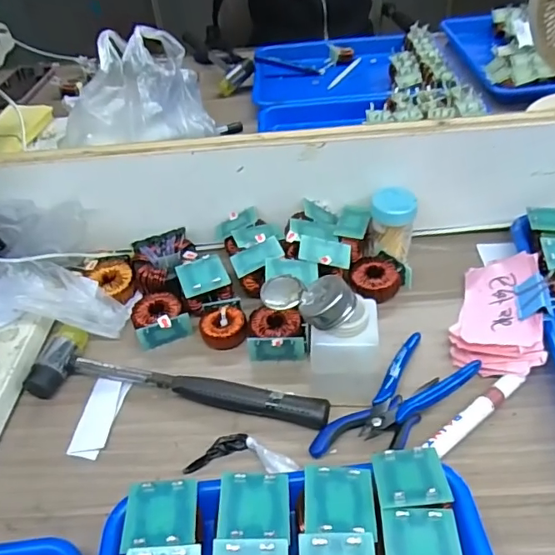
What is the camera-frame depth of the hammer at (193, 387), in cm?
44.9
